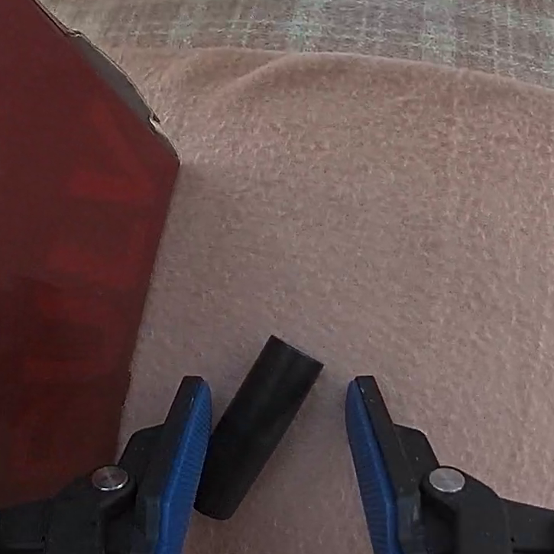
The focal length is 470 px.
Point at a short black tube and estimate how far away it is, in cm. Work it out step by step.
Location: (260, 444)
Edges: (222, 415), (276, 447)
Size in pixels = √((276 - 222)² + (447 - 415)²) = 63 px
Actual size ≈ 1.7 cm
Distance from the camera = focal length × actual size / size in pixels = 470 × 1.7 / 63 = 12.7 cm
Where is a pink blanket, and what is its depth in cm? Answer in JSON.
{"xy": [541, 273], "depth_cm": 12.4}
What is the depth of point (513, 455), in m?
0.11
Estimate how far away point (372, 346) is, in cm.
12.9
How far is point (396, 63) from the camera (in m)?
0.14
